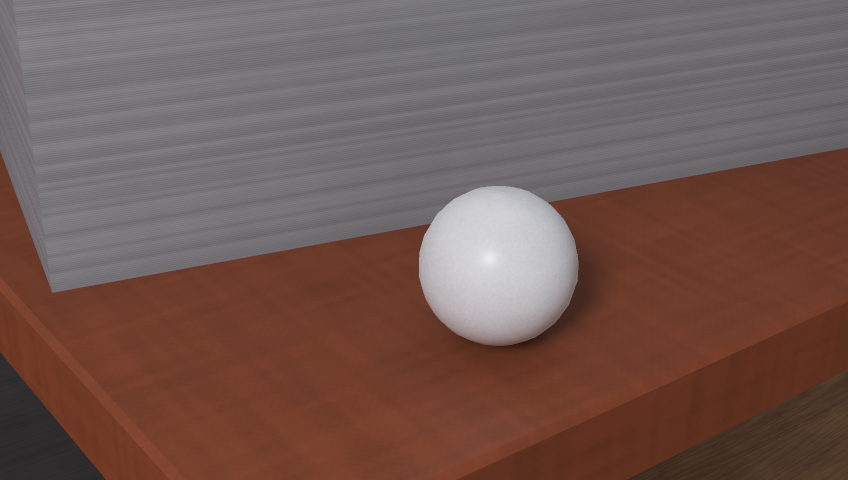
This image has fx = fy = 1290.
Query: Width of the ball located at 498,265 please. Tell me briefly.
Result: Just about 1.6 inches.
